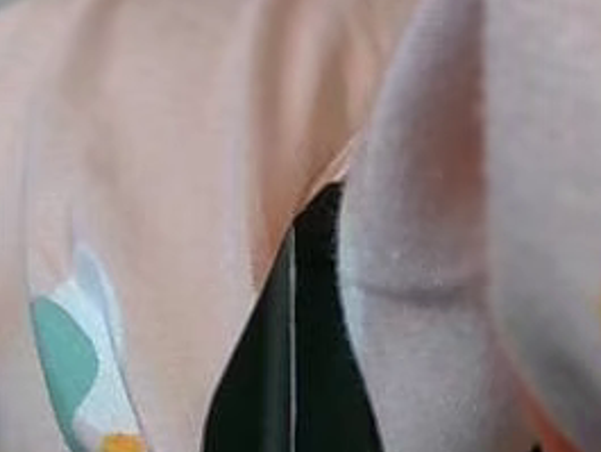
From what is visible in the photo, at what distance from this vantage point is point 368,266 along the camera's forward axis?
0.226 feet

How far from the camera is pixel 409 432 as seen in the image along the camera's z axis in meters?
0.070

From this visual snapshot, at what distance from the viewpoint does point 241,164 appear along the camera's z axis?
0.119m

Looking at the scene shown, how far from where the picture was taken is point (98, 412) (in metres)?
0.127

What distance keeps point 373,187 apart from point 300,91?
58 mm

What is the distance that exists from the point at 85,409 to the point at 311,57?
0.057 meters

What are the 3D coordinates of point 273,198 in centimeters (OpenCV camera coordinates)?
(-0.3, -0.4, 11.5)

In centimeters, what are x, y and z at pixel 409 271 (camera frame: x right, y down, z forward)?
(0.8, 0.3, 6.9)

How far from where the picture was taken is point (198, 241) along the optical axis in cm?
12.0

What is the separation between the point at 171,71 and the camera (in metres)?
0.139

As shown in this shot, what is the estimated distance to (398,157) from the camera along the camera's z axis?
67mm

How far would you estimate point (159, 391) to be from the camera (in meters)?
0.120

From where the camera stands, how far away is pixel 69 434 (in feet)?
0.439

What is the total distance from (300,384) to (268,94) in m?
0.061

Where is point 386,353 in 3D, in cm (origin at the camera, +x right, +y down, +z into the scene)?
(0.6, 0.9, 7.0)
